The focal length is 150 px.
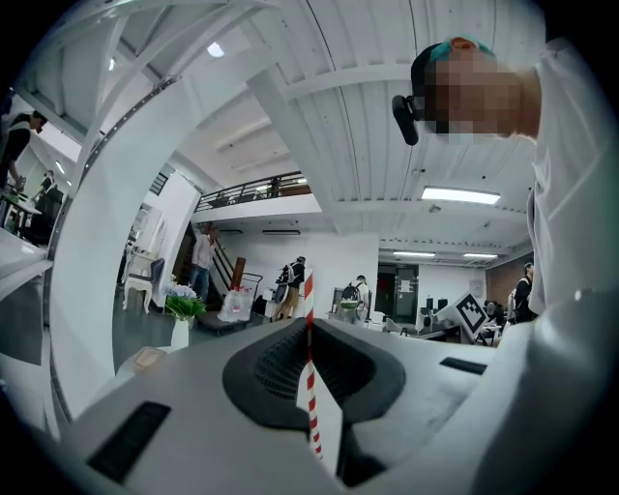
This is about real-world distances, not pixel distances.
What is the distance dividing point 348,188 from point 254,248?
134.05 inches

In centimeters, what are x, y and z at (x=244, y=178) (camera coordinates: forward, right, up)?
(667.7, -328.7, 353.6)

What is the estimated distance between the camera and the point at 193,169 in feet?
15.524

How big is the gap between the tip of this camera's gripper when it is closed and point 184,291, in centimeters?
63.5

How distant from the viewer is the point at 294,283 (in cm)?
321.8

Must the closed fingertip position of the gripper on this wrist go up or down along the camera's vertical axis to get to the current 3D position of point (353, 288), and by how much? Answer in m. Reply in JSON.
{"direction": "down", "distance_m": 0.638}

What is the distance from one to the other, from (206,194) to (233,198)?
181.5 cm

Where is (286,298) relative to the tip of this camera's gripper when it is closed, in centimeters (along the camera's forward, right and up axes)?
(300.8, -50.0, -106.4)

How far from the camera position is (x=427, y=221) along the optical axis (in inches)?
105.63

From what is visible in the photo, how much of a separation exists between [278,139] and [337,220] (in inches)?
169.96

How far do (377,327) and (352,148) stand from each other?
3.479m

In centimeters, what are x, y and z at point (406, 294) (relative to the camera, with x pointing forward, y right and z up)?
(478.2, 367.0, -175.5)

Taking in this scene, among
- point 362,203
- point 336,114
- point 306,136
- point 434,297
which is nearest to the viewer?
point 336,114

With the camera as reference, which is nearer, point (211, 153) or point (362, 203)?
point (362, 203)

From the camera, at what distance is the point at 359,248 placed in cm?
349.5

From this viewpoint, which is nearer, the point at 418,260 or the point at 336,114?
the point at 336,114

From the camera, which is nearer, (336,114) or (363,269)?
(336,114)

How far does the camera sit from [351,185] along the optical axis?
2.243 metres

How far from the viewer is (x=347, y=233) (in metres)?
3.713

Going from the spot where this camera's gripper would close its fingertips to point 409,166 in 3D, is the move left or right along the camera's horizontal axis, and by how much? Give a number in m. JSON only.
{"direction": "right", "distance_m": 1.352}

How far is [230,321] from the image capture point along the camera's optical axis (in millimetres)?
1869

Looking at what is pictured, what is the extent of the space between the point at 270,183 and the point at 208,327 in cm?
366.8

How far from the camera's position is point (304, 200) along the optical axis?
291.8 cm

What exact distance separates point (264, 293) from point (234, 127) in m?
5.936

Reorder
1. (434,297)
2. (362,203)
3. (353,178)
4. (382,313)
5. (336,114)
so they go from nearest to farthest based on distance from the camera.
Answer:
(336,114) < (353,178) < (362,203) < (382,313) < (434,297)

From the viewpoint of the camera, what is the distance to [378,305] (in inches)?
197.98

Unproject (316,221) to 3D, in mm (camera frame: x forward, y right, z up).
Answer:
(3621, 193, 652)
